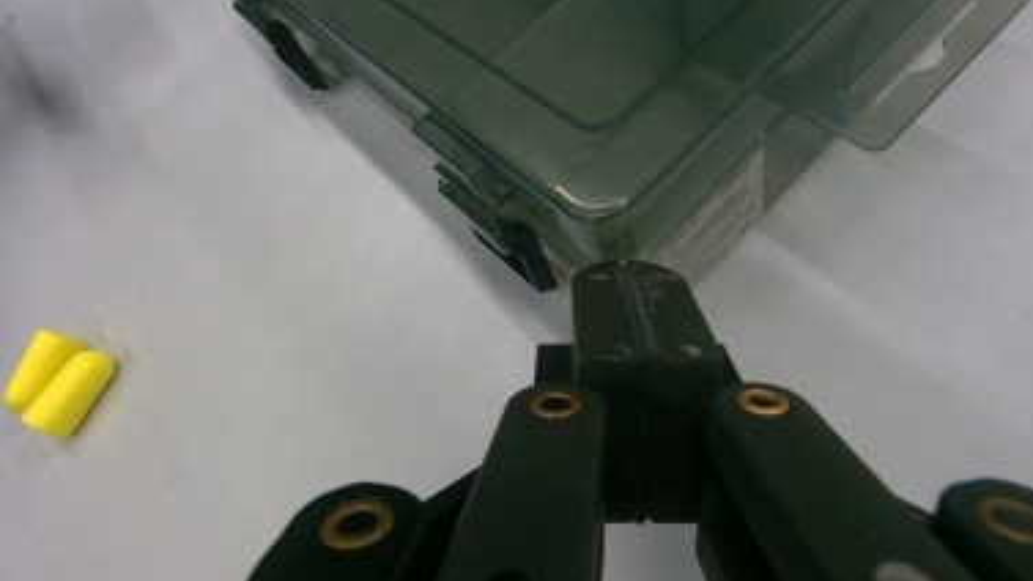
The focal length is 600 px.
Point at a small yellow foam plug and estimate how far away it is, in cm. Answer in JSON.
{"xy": [61, 374], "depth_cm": 16.6}
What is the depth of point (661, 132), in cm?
9.8
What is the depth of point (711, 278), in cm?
13.6
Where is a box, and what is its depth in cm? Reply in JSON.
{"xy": [623, 116], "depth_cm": 10.2}
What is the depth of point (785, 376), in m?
0.12
